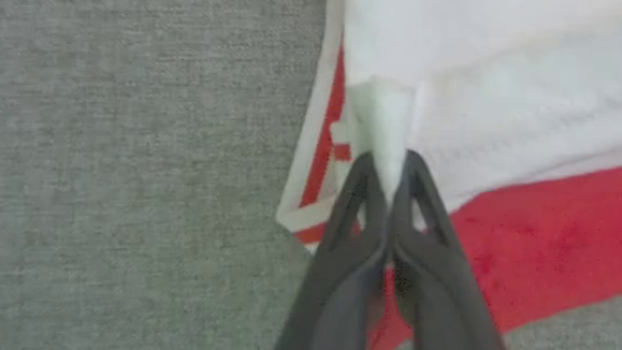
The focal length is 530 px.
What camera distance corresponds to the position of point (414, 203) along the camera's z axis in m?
0.092

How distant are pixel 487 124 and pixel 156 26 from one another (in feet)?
0.264

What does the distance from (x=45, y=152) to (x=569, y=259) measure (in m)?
0.125

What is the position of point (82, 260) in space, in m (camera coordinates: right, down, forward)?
(-0.051, 0.019, 0.125)

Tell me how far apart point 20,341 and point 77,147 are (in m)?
0.045

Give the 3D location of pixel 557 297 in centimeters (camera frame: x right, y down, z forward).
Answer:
(5.9, 3.0, 12.3)

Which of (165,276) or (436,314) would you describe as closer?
(436,314)

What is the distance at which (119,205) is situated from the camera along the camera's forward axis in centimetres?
12.5

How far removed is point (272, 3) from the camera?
126mm

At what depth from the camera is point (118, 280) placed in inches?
4.94

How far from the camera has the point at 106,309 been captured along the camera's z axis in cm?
12.6

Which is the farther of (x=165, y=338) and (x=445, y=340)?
(x=165, y=338)

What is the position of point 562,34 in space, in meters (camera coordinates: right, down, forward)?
(0.059, -0.033, 0.114)

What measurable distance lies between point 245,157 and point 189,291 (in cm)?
3.3

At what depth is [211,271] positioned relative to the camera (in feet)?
0.412

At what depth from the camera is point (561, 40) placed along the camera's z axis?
0.364 ft

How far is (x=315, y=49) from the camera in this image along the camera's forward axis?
0.126 m

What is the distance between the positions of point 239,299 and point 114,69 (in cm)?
6.1

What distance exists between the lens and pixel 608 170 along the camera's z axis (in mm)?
122

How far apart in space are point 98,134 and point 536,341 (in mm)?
115
